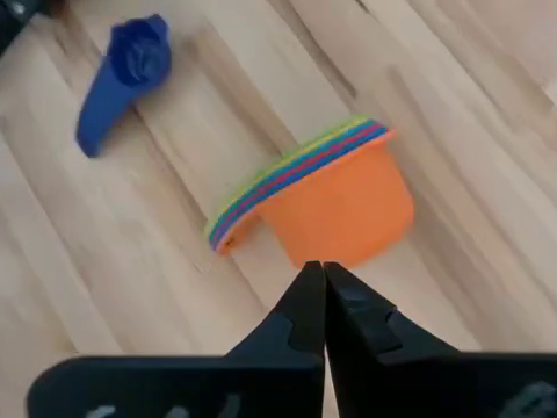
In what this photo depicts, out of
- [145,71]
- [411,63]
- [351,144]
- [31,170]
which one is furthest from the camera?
[31,170]

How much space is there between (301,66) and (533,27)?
14.5 cm

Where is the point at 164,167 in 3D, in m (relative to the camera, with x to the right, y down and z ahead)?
(-0.093, -0.034, 0.311)

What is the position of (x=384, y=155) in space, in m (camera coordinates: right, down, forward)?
(0.056, -0.028, 0.198)

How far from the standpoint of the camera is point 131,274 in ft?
1.069

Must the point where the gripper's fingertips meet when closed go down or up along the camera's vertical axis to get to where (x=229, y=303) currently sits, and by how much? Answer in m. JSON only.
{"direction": "down", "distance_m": 0.055}

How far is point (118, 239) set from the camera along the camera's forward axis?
32.9 centimetres

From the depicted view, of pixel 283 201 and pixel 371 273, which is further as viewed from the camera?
pixel 371 273

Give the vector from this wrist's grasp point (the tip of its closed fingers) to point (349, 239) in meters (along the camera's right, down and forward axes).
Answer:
(0.024, -0.003, 0.088)

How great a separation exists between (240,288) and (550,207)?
21.4cm

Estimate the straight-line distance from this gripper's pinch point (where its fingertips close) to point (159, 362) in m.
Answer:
0.077

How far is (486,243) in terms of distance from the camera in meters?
0.232

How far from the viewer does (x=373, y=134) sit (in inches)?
7.34

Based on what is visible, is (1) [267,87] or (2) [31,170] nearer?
(1) [267,87]

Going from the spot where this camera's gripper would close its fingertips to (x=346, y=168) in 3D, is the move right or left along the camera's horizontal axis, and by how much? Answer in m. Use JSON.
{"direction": "right", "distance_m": 0.020}

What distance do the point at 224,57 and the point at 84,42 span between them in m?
0.140

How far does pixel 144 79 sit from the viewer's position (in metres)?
0.296

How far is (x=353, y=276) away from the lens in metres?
0.092

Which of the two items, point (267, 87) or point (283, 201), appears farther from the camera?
point (267, 87)

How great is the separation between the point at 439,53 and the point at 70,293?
0.361 m

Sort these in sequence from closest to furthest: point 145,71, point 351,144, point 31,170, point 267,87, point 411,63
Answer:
point 351,144, point 411,63, point 267,87, point 145,71, point 31,170

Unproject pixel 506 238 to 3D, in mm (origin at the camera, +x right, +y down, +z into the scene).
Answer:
(141, 18, 228)

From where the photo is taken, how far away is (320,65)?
10.41 inches

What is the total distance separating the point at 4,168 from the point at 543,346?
47.1 cm

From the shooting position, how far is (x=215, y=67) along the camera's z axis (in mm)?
292

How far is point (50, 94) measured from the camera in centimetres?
34.9

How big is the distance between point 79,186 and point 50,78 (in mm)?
104
